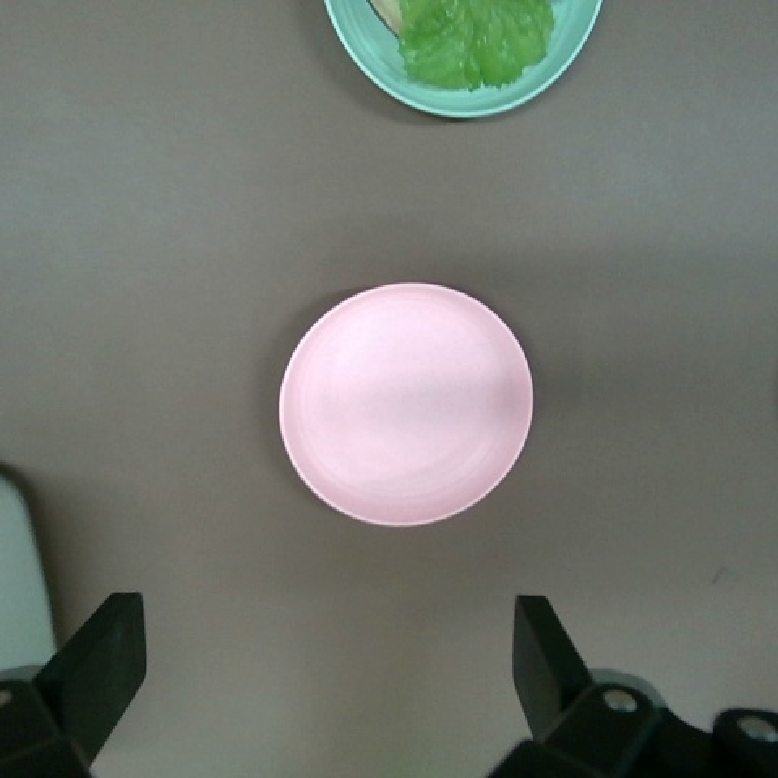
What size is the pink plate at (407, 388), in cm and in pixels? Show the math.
True span ≈ 19.8 cm
Edge pixels: (281, 405), (532, 405)
Apparent span = 532 − 281 = 251 px
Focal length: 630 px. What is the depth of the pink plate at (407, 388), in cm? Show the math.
Depth = focal length × true span ÷ apparent span = 630 × 19.8 ÷ 251 = 49.7 cm
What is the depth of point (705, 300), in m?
0.513
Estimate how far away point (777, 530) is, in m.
0.575
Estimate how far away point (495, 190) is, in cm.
47.6
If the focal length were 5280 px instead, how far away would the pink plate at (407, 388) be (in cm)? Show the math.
Depth = focal length × true span ÷ apparent span = 5280 × 19.8 ÷ 251 = 416.5 cm
